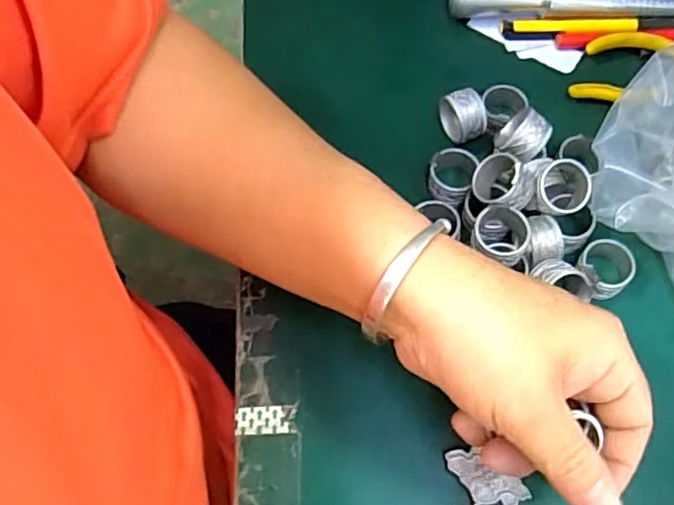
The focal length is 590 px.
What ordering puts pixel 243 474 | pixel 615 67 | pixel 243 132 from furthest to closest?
pixel 615 67 > pixel 243 474 > pixel 243 132

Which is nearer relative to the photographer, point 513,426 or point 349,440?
point 513,426

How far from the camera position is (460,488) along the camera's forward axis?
0.256m

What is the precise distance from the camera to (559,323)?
19.9 cm

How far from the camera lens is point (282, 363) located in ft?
0.958

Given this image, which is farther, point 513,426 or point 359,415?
point 359,415

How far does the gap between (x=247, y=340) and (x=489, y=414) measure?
140mm

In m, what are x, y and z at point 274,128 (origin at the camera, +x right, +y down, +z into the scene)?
(-0.024, -0.050, 0.250)

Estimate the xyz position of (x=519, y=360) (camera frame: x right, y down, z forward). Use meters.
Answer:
(0.061, 0.036, 0.192)

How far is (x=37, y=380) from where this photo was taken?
18.1 centimetres

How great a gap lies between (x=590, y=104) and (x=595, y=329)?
0.651 feet

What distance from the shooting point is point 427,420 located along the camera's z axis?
27.0 cm

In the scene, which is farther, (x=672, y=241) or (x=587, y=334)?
(x=672, y=241)

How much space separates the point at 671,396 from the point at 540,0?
0.250 meters

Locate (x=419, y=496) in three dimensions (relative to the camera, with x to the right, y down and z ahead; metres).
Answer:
(0.037, 0.108, 0.258)

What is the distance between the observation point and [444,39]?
0.382 metres

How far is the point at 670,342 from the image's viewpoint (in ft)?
0.920

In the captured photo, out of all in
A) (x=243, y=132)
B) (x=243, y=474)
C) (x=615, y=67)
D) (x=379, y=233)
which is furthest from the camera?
(x=615, y=67)

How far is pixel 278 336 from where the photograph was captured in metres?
0.299

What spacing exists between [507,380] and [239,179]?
0.131 metres

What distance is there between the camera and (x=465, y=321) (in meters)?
0.196

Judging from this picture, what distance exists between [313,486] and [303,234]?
0.377ft

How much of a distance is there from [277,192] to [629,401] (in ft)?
0.511
